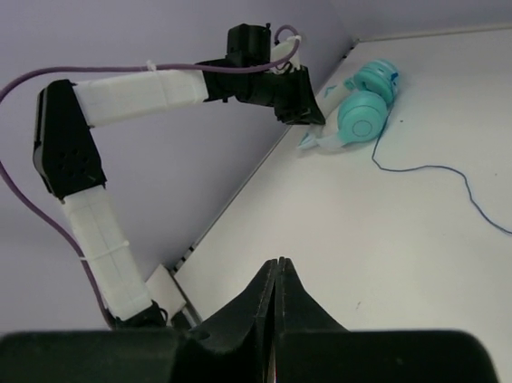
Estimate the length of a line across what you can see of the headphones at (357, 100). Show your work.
Actual size ≈ 17.3 cm
Opposite edges: (334, 149), (379, 58)
Apparent size = √((379 - 334)² + (149 - 58)²) = 102 px
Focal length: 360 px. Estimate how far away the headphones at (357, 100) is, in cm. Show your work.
Distance from the camera = focal length · actual size / apparent size = 360 · 17.3 / 102 = 61.1 cm
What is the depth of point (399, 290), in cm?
44.2
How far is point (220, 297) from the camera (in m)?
0.65
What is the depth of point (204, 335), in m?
0.07
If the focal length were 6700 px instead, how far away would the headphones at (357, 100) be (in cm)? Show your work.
Distance from the camera = focal length · actual size / apparent size = 6700 · 17.3 / 102 = 1136.4 cm
